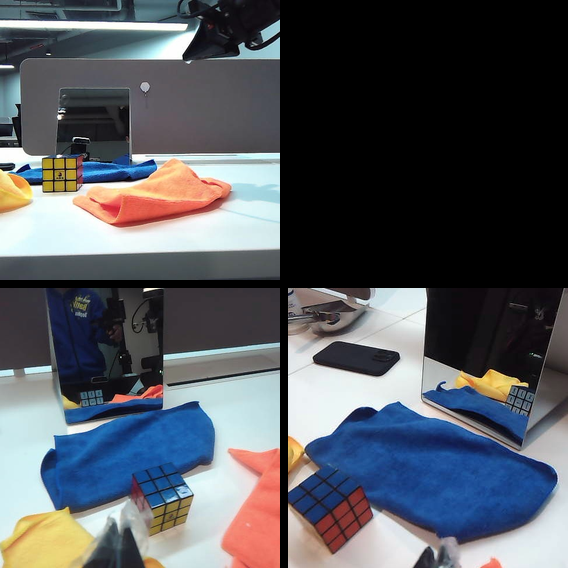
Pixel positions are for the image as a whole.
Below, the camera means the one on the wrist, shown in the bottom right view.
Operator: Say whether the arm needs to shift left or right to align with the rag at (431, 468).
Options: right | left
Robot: left
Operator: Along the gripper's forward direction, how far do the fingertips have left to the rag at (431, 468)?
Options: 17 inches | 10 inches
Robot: 10 inches
